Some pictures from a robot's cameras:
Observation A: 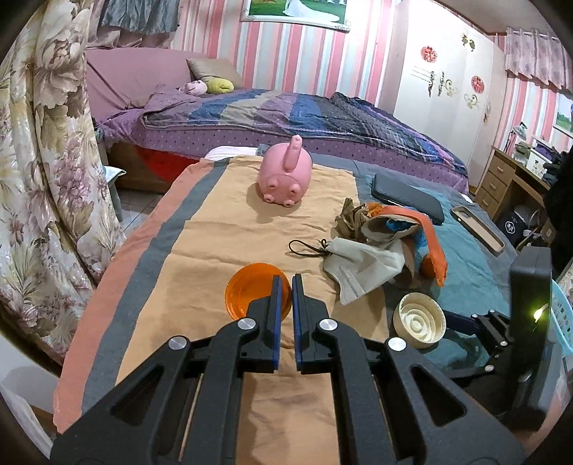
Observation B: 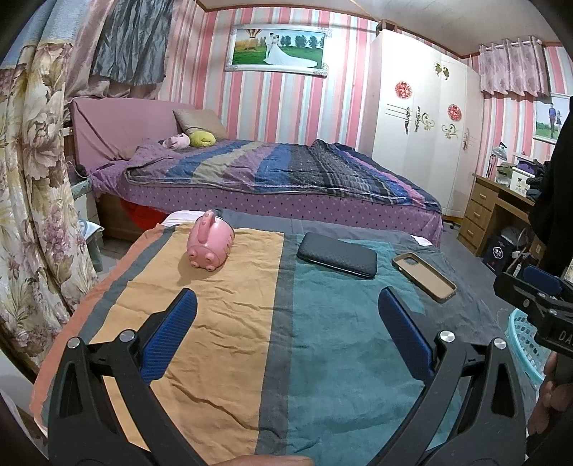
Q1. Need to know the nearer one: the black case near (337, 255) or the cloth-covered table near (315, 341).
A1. The cloth-covered table.

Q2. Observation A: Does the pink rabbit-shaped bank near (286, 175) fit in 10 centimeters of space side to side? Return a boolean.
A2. True

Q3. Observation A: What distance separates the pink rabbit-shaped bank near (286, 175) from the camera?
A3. About 27.8 centimeters.

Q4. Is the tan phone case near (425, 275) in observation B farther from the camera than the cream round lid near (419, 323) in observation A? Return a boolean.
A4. True

